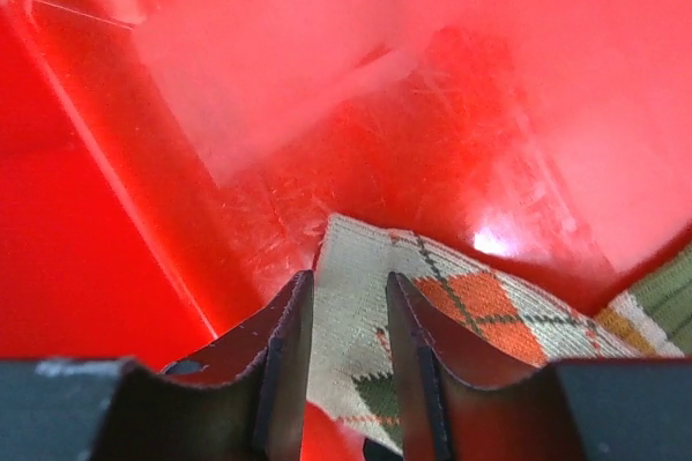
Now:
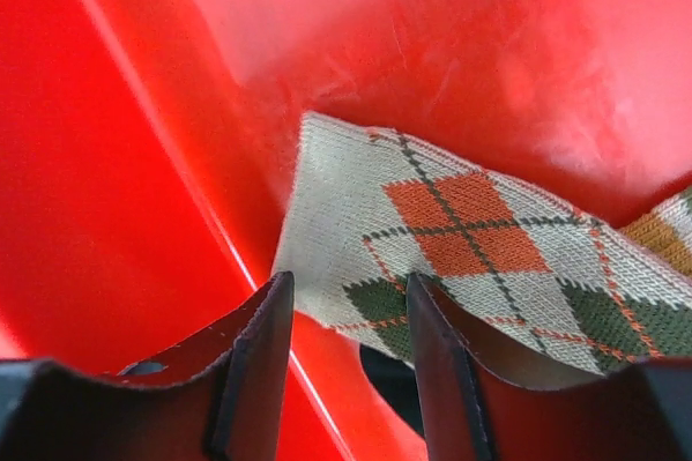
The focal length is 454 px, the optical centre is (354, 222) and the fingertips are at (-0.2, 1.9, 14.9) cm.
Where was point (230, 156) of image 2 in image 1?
[232, 286]
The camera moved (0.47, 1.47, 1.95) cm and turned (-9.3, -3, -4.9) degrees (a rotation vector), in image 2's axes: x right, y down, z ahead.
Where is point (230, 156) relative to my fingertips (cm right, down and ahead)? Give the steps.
In image 1: (232, 286)
Lens distortion: small
Corrected for the turn = (232, 286) rotated by (9.3, 3, 4.9) degrees = (256, 202)
Parallax in y = 202 - 156 = 46 px
Pixels from centre = 202 - 222 = -20 px
Depth = (focal length * move down - pixels from centre * move ahead) / parallax = (454 * 1.47 - (-20) * 1.95) / 46 = (667.38 - (-39)) / 46 = 706.38 / 46 = 15.4 cm
Right of the camera = (x - centre x) * depth / focal length = (230 - 354) * 15.4 / 454 = -4.2 cm
Down from the camera = (y - centre y) * depth / focal length = (156 - 222) * 15.4 / 454 = -2.2 cm
From the fingertips = (right, down, depth) - fingertips = (-4.2, -2.2, 15.4) - (-0.2, 1.9, 14.9) = (-4.0, -4.1, 0.5) cm
Between the fingers? no
